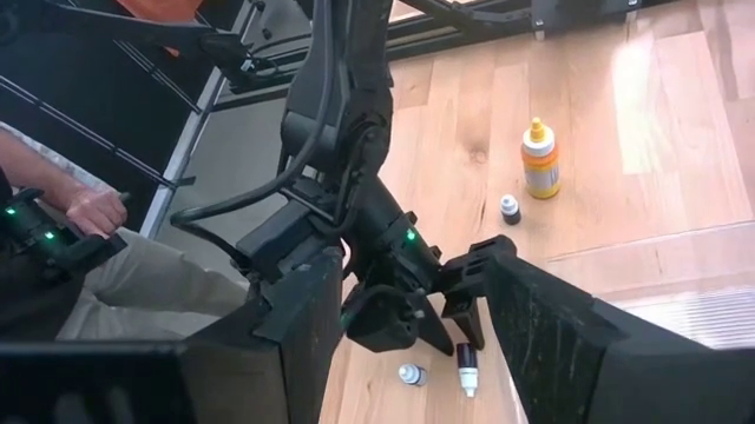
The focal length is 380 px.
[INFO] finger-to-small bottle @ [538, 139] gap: 295 millimeters
